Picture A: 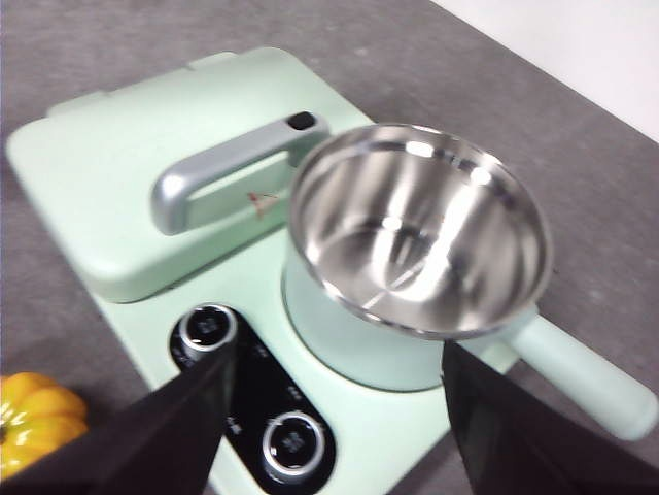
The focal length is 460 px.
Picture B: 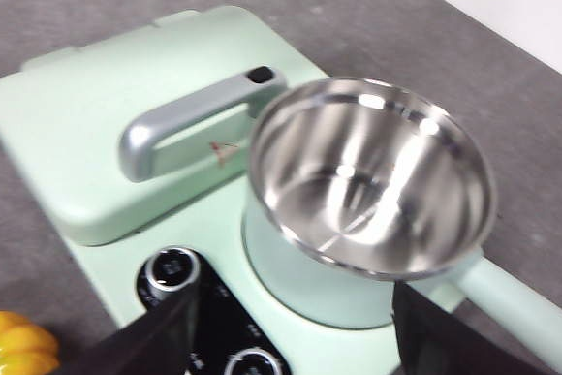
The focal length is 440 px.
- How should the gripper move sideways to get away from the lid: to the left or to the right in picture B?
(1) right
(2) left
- 1
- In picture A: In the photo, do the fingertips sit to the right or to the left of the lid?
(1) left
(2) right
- 2
